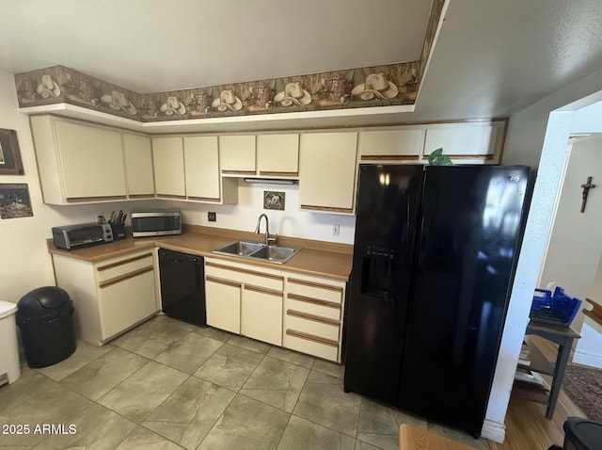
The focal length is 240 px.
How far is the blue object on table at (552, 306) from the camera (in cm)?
178.6
